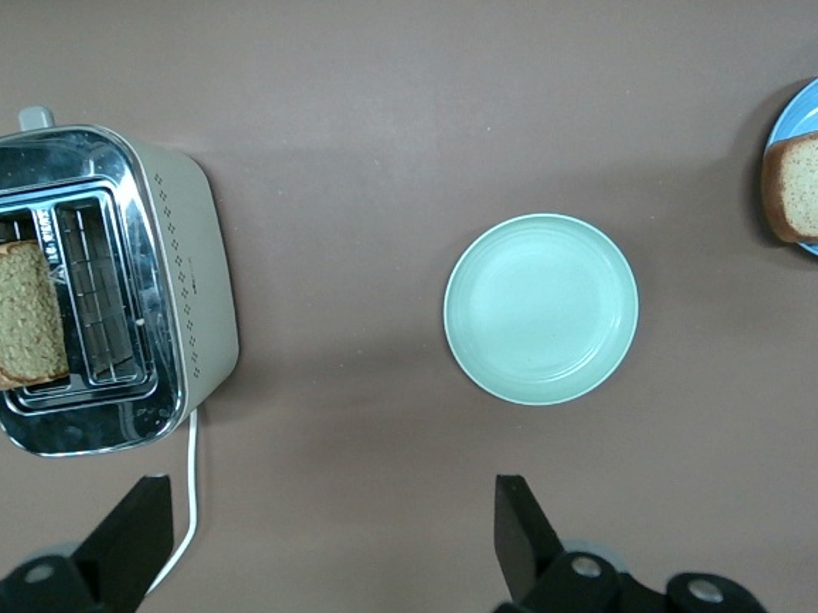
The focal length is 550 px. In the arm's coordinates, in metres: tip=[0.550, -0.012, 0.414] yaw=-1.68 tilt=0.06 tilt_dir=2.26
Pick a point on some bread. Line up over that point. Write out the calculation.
Bread: at (4, 309)
Spot straight below the gripper: (376, 286)
Offset right in the image ≈ -0.258 m
Offset up in the image ≈ 0.017 m, ignoring height (the point only appears below the landing spot because of the viewpoint)
Image right, in the arm's axes = (cos(yaw), sin(yaw)) = (cos(-1.68), sin(-1.68)) = (-0.109, -0.994)
Image up, in the arm's axes = (-sin(yaw), cos(yaw)) = (0.994, -0.109)
Move = offset right × image right + offset up × image up = -0.258 × (-0.109, -0.994) + 0.017 × (0.994, -0.109) = (0.045, 0.255) m
Target = tip + move = (0.550, -0.012) + (0.045, 0.255) = (0.595, 0.243) m
Distance to move = √(0.045² + 0.255²) = 0.259 m
Lined up already (within 0.02 m)? 0.259 ≥ 0.02, so no
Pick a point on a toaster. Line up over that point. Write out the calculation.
Toaster: at (118, 210)
Spot straight below the gripper: (376, 286)
Offset right in the image ≈ -0.183 m
Offset up in the image ≈ 0.086 m
Image right, in the arm's axes = (cos(yaw), sin(yaw)) = (cos(-1.68), sin(-1.68)) = (-0.109, -0.994)
Image up, in the arm's axes = (-sin(yaw), cos(yaw)) = (0.994, -0.109)
Move = offset right × image right + offset up × image up = -0.183 × (-0.109, -0.994) + 0.086 × (0.994, -0.109) = (0.105, 0.173) m
Target = tip + move = (0.550, -0.012) + (0.105, 0.173) = (0.655, 0.161) m
Distance to move = √(0.105² + 0.173²) = 0.202 m
Lined up already (within 0.02 m)? 0.202 ≥ 0.02, so no
